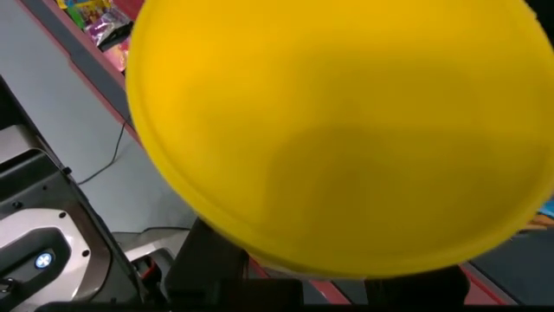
Prompt: What's the z-distance of the surface at (70, 16) from the camera in feet? Tell me briefly.
Response: Roughly 3 feet.

Prompt: Give the depth of the surface at (28, 74) relative to the camera. Answer in feet. Tell me briefly.
Response: Its depth is about 4 feet.

Prompt: Does the gap between the lens and the surface at (137, 176) exceed 9.1 feet? Write 1 for yes and 0 for no.
Response: 0

Prompt: Could you estimate how far the surface at (56, 98) is from the camera in feet? Tell me briefly.
Response: It's 4 feet away.

Prompt: what depth is the surface at (115, 126) at
Answer in feet. Tell me briefly.
Response: Maybe 4 feet.

Prompt: Between the surface at (115, 126) and the surface at (56, 98), how far is it in feet? Tell me briefly.
Response: roughly 1 foot

Prompt: Does the surface at (164, 218) appear deeper in the image than the surface at (41, 43)? Write 1 for yes and 0 for no.
Response: 0

